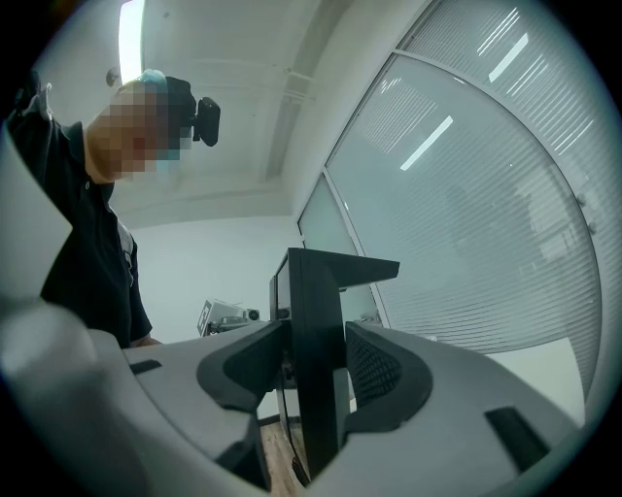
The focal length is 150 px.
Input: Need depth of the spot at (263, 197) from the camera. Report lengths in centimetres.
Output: 231 cm
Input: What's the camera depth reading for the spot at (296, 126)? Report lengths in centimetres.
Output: 174 cm
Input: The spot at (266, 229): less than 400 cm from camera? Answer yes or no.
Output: yes
